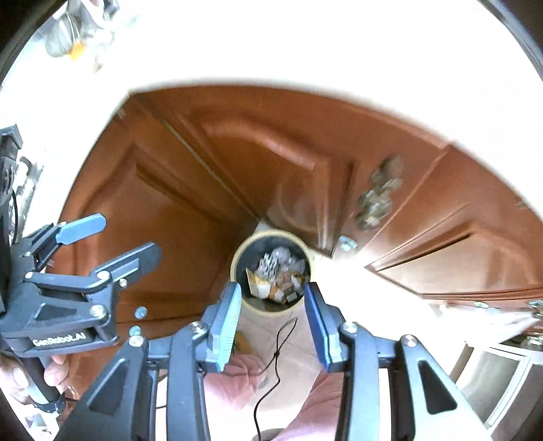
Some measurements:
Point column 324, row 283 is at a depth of 73.3 cm.
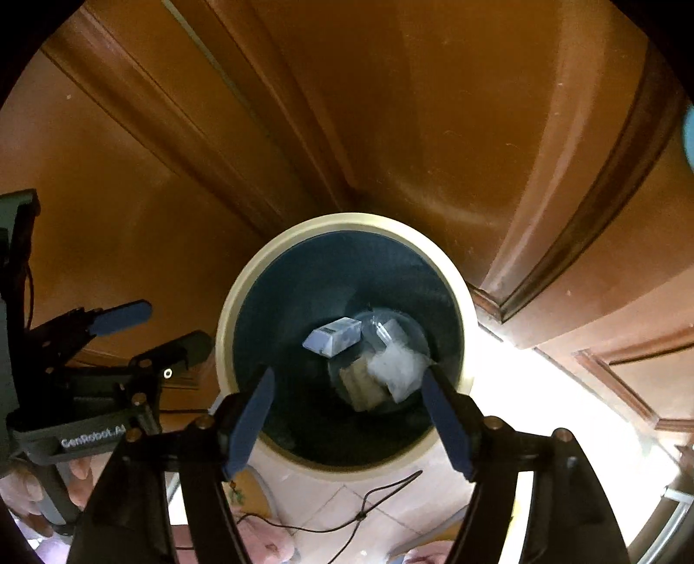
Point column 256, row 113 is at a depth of 21.7 cm.
